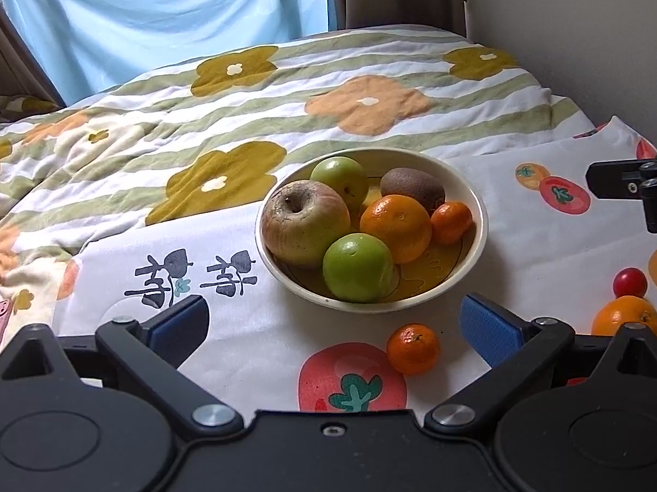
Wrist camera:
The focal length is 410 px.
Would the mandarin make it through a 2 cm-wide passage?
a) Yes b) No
b
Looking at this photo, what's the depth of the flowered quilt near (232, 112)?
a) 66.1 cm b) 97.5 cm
b
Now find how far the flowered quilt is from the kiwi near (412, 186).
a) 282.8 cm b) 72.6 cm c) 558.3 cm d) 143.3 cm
b
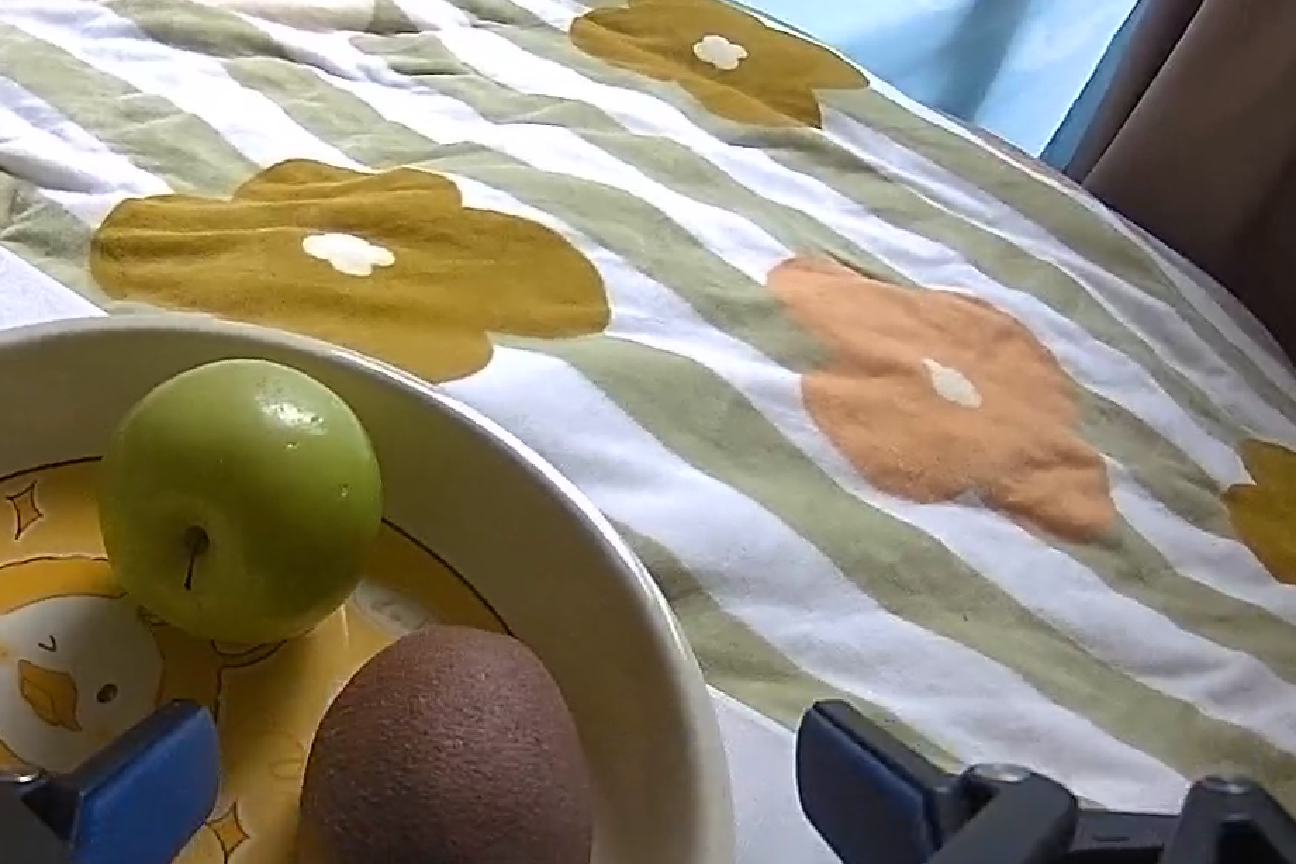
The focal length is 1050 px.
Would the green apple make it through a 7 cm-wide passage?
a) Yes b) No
a
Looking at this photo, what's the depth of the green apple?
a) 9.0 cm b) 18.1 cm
b
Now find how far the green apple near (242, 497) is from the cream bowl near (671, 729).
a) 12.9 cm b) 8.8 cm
b
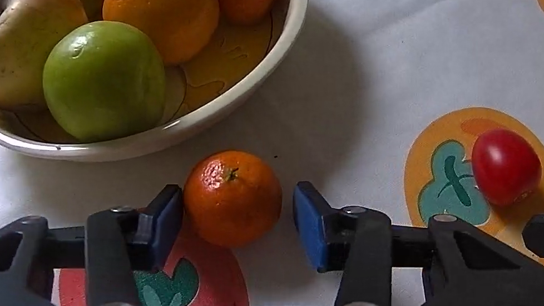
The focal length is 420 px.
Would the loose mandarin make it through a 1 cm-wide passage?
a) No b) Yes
a
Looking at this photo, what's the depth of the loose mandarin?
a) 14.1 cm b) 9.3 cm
a
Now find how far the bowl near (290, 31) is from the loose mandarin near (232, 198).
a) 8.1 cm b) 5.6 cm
a
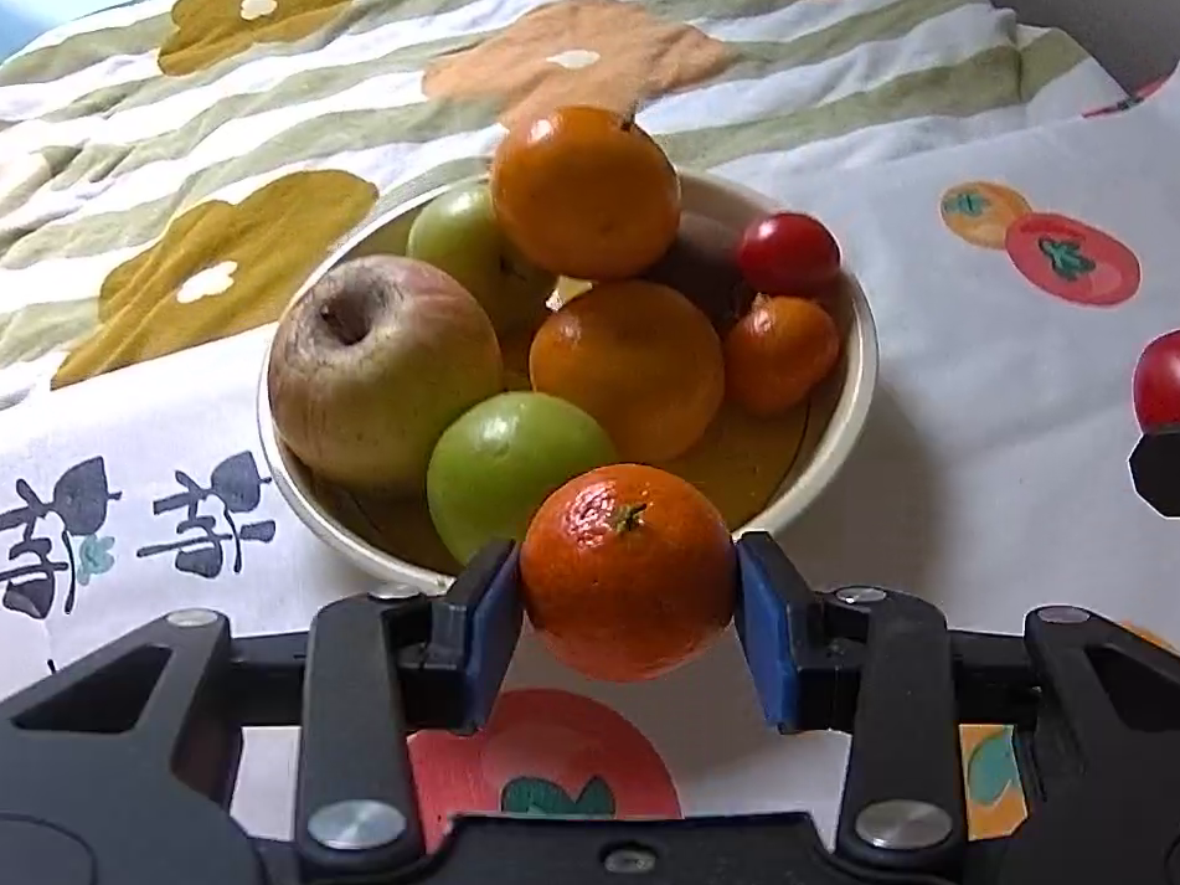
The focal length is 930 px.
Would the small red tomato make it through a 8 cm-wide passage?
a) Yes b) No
a
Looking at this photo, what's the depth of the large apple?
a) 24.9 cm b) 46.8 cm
a
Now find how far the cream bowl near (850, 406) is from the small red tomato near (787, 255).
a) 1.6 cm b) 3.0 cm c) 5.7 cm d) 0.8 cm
c
